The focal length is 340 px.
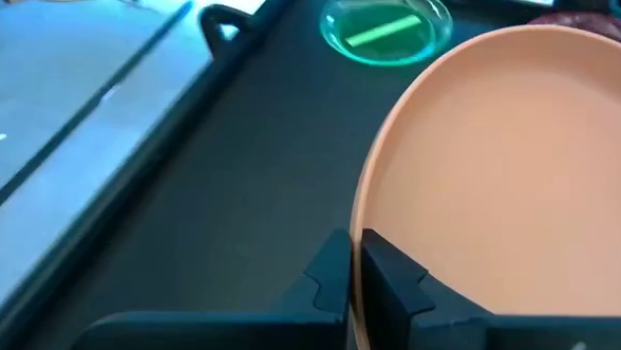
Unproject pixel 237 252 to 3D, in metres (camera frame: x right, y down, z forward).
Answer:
(-0.062, 0.065, 0.290)

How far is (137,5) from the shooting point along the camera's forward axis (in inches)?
75.98

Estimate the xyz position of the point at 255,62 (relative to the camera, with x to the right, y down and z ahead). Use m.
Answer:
(-0.066, -0.134, 0.414)

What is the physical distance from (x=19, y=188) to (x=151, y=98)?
0.618m

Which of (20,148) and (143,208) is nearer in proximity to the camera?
(143,208)

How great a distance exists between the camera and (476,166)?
12.6 centimetres

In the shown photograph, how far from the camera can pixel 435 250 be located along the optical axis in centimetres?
11.7

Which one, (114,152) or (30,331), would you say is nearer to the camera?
(30,331)

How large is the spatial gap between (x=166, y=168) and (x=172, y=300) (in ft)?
0.435

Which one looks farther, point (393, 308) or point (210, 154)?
point (210, 154)

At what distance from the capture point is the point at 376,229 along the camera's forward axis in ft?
0.365

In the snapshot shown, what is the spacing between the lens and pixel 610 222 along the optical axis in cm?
12.8

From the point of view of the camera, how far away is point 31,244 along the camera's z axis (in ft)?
4.064

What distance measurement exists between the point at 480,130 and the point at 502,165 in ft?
0.052

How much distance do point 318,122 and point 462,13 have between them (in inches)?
9.58

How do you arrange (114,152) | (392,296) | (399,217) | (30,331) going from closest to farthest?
(392,296)
(399,217)
(30,331)
(114,152)

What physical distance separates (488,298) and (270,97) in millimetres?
312

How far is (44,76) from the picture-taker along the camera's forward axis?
1688 millimetres

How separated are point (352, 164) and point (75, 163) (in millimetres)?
1473

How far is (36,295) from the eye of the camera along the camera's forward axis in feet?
0.903

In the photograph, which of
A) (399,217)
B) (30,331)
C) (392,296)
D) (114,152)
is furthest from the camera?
(114,152)

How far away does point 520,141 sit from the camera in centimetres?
12.9

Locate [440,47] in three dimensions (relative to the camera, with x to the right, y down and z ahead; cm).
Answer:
(15.1, -14.7, 39.3)
